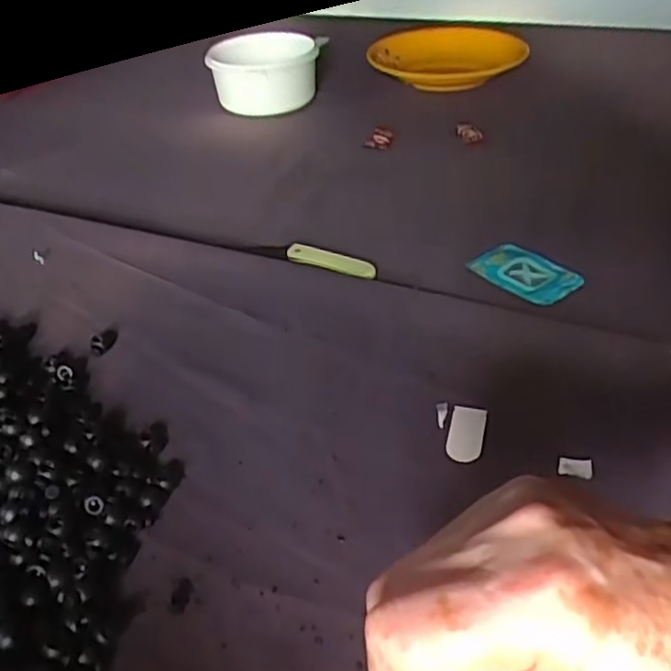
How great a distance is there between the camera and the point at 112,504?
41.4 cm

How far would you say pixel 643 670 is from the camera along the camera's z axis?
0.170 meters

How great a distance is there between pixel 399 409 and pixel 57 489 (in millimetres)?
232

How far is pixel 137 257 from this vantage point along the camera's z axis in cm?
65.7

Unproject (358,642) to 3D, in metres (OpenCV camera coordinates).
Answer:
(0.012, 0.162, 0.361)

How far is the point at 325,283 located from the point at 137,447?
24.2 centimetres

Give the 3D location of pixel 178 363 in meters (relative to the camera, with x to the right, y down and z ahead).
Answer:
(-0.123, 0.022, 0.537)

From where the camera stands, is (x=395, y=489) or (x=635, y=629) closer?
(x=635, y=629)

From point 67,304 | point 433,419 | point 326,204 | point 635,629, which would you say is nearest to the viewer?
point 635,629

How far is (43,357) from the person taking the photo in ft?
1.797

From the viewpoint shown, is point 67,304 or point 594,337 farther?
point 67,304

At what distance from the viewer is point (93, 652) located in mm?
354

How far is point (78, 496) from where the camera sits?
416 mm

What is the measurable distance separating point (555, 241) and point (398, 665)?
0.671 m

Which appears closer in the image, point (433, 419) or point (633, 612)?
point (633, 612)

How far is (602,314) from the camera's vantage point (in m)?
0.797

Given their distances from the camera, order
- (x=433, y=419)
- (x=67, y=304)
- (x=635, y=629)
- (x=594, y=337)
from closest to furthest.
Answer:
(x=635, y=629) < (x=433, y=419) < (x=594, y=337) < (x=67, y=304)

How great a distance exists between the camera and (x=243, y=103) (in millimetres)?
951

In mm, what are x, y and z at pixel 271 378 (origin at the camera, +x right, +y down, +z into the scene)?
(-49, 33, 523)

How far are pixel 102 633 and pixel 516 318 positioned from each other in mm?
386

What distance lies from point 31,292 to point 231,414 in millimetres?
263

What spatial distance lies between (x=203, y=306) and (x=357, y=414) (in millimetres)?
180

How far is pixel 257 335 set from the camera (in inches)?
22.01
